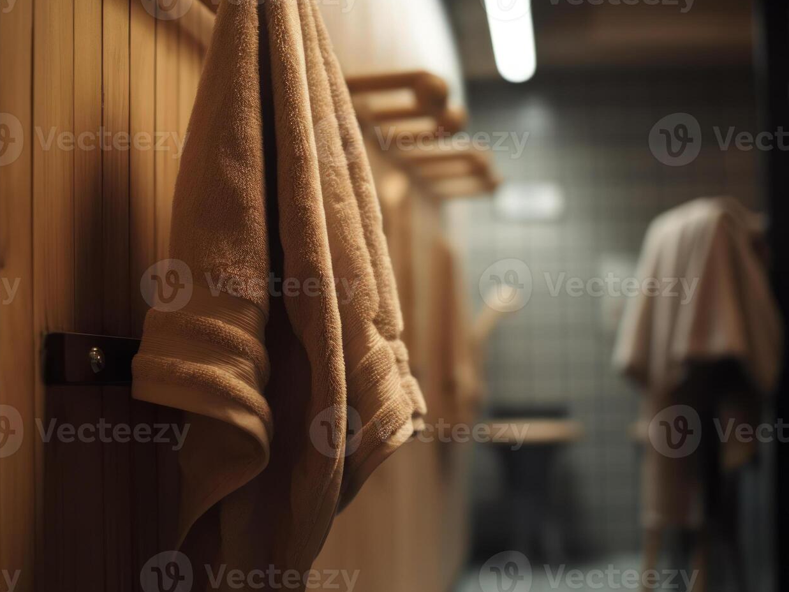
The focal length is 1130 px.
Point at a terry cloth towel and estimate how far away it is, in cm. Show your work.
Location: (698, 335)
Endpoints: (678, 524), (717, 198)
Span in pixels = √((717 − 678)² + (524 − 198)²) = 328 px
Real span ≈ 80.0 cm
Distance from the camera = focal length × real span / span in pixels = 1130 × 80.0 / 328 = 275.6 cm
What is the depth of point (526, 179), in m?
3.784
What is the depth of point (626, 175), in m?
3.750
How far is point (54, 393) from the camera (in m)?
1.298
